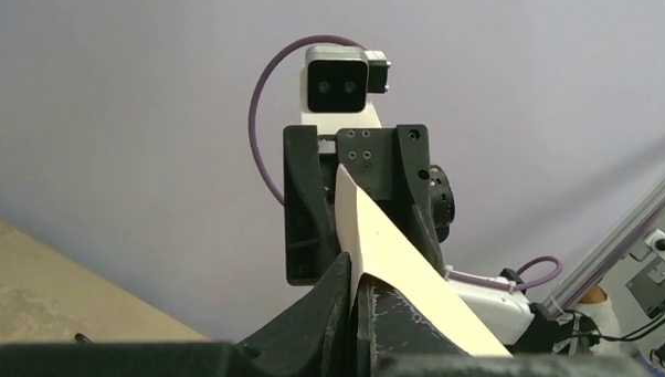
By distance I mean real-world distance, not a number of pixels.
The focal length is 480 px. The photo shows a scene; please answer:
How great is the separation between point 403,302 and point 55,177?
2.755 ft

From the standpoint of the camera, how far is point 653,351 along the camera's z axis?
2.674m

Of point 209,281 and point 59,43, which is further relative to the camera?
point 209,281

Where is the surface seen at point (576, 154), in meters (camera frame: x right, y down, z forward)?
(0.423, -0.059, 0.780)

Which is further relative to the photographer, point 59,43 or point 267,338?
point 59,43

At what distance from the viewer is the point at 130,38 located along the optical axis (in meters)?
0.738

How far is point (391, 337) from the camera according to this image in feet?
0.276

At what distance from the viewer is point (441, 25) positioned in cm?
71.7

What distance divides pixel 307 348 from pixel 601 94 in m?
0.828

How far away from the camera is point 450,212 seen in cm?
40.6

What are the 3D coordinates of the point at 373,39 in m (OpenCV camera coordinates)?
(0.065, -0.231, 0.726)

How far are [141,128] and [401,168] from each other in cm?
59.7

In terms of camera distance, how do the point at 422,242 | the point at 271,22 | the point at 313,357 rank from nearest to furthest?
the point at 313,357
the point at 422,242
the point at 271,22

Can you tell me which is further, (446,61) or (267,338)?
(446,61)

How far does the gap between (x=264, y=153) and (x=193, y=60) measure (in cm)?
17.6

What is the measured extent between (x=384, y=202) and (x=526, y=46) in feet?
1.827

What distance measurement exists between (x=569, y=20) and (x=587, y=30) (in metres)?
0.035

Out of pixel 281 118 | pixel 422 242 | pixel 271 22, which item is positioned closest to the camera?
pixel 422 242

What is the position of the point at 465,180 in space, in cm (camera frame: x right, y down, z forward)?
(23.0, -1.3, 79.8)

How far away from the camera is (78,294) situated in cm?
76.5

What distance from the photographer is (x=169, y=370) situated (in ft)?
0.115

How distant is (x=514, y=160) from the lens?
0.786 metres

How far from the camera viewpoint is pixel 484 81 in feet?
2.435
